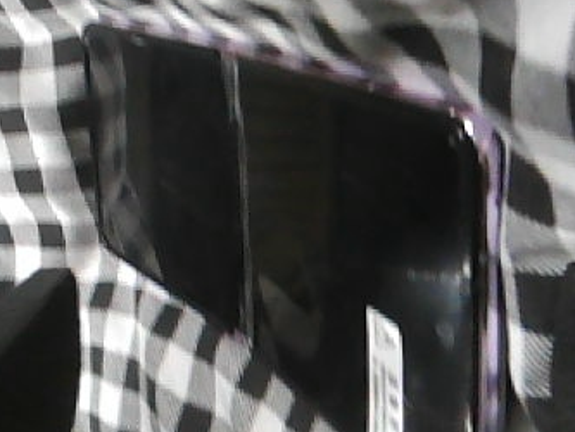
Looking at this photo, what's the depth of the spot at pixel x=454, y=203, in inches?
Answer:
Roughly 5.2in.
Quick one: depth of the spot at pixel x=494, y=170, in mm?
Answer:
Roughly 128mm.
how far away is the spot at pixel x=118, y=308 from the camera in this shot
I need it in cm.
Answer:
Roughly 27.7cm.
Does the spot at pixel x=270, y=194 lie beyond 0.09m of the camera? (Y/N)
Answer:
Y.
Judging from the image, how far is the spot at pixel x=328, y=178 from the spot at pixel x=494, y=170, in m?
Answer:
Roughly 0.041m.
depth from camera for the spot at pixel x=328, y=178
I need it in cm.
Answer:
Roughly 16.2cm.
